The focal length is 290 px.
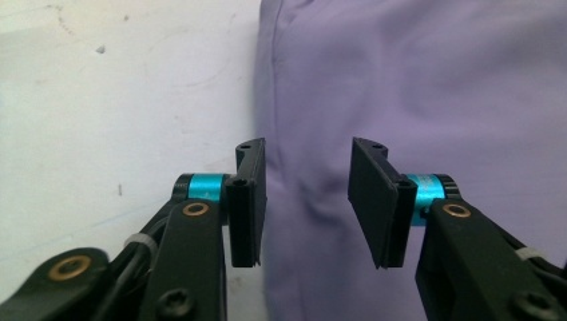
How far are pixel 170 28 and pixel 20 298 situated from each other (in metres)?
0.177

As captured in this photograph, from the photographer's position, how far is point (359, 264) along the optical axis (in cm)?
10.8

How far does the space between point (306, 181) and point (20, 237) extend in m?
0.115

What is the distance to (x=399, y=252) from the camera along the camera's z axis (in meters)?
0.077

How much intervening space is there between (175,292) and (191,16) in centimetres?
19.2

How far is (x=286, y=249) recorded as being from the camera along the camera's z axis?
0.111 meters

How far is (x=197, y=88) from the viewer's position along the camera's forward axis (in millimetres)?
156

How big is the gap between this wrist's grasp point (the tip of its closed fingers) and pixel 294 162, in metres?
0.009

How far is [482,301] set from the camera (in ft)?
0.157

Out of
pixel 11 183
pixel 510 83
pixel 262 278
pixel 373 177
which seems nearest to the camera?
pixel 373 177

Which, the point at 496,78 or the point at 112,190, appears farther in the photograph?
the point at 496,78

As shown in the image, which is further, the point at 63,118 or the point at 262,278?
the point at 63,118

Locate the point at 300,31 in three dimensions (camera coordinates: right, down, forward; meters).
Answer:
(0.009, -0.071, 0.159)

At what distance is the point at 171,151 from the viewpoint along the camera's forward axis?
0.135 meters

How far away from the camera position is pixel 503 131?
141mm

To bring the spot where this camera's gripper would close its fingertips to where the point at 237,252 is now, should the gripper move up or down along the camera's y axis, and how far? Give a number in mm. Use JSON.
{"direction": "down", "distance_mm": 17}

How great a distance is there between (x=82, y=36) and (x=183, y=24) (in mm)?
63

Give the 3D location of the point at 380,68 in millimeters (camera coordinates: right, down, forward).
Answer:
(50, -47, 150)

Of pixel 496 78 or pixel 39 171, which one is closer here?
pixel 39 171

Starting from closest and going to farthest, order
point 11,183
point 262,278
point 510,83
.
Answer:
point 262,278 < point 11,183 < point 510,83

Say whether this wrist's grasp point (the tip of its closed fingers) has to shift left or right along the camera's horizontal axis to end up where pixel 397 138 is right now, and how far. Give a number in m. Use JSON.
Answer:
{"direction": "right", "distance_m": 0.040}

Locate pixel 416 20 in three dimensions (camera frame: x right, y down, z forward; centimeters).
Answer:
(7.7, -8.1, 16.7)

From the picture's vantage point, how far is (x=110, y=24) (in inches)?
7.39

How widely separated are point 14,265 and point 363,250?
0.131 metres

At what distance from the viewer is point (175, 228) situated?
6.3 cm

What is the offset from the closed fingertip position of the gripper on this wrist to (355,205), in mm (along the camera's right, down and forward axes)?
(14, 8, -16)
